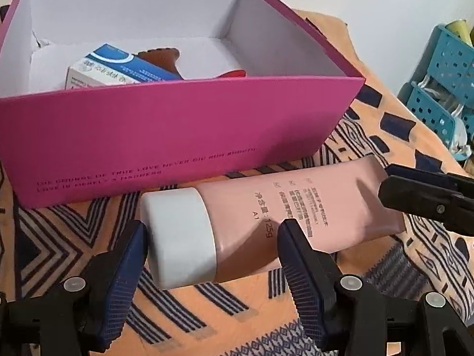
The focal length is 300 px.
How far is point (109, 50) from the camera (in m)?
0.23
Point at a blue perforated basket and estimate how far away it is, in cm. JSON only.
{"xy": [459, 68], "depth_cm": 64.2}
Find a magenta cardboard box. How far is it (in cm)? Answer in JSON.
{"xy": [65, 145], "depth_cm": 16.5}
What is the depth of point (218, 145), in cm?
22.7
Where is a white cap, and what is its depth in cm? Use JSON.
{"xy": [181, 253], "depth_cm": 10.8}
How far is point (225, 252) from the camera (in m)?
0.11
